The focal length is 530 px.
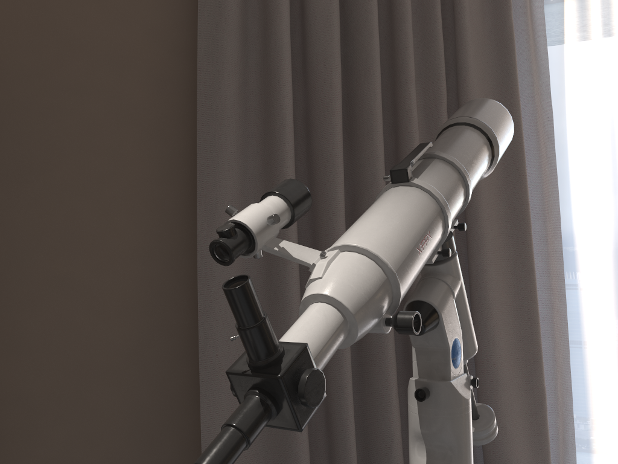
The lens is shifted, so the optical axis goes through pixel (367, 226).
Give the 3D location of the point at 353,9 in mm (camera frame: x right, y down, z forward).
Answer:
(-35, -575, 1411)

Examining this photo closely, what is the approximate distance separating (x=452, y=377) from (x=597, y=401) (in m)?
1.14

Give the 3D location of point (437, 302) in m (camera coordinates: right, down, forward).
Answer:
(0.09, 0.10, 0.71)

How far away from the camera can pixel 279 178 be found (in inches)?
49.8

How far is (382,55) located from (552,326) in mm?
902

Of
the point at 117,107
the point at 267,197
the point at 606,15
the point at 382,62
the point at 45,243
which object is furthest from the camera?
the point at 606,15

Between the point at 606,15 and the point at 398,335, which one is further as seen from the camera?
the point at 606,15

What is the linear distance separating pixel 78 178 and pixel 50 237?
15 centimetres

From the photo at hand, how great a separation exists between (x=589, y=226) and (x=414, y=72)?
0.77 m

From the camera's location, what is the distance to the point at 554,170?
1.62 metres

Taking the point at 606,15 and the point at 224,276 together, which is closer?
the point at 224,276

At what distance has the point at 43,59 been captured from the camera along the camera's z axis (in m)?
1.24

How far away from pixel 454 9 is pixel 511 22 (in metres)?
0.17

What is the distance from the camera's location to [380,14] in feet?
4.95

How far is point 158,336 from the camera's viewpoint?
1282 millimetres

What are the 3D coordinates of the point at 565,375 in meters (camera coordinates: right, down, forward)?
(0.57, 0.43, 1.53)

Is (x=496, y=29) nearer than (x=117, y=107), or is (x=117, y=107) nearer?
(x=117, y=107)

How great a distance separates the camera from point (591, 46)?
5.74ft

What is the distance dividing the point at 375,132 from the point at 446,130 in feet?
1.53

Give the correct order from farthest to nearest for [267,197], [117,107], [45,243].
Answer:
[117,107], [45,243], [267,197]

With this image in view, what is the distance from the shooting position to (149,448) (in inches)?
49.4

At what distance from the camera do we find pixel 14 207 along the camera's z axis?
47.1 inches

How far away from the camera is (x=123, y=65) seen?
1307 millimetres
